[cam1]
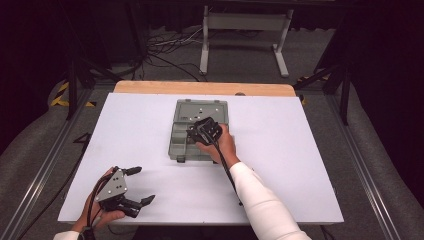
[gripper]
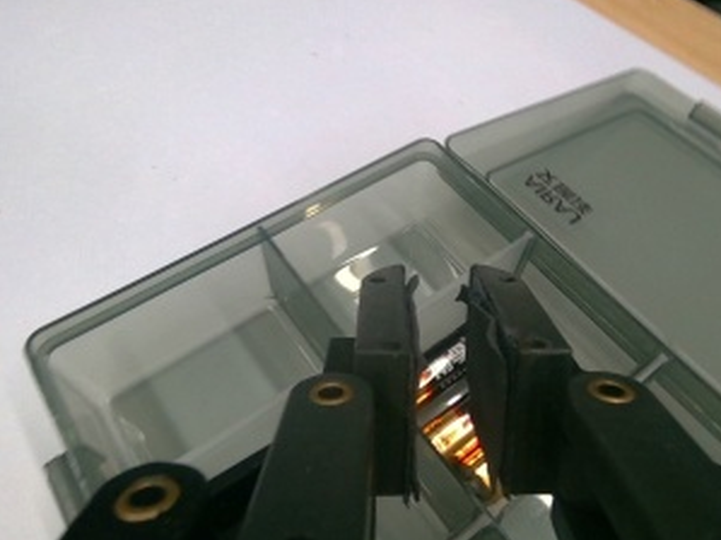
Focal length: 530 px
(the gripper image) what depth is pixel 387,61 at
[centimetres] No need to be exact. 26 cm
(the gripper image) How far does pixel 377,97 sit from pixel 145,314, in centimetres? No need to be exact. 15 cm
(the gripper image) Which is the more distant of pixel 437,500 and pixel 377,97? pixel 377,97
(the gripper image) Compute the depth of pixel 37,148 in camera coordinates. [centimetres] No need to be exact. 23 cm
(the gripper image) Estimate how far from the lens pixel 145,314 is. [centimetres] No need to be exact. 15 cm
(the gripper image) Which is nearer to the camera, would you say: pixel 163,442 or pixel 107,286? pixel 163,442
